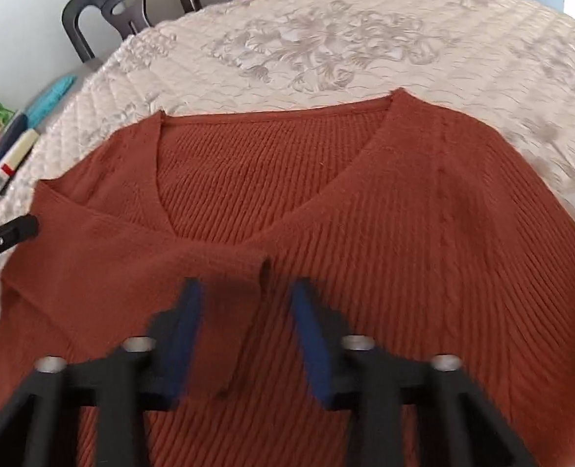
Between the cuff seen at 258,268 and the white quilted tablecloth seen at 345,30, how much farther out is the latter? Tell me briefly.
My estimate is 105 mm.
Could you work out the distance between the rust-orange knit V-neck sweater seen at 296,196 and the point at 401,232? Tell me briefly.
Around 52 mm.
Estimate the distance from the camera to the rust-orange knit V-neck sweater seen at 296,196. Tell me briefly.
Approximately 142 mm.
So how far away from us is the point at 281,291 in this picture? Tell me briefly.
About 118 mm.
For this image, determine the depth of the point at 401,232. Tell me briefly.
It's 116 mm away.
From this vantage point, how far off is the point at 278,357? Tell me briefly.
105 mm.
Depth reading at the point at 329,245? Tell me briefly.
I'd estimate 122 mm.
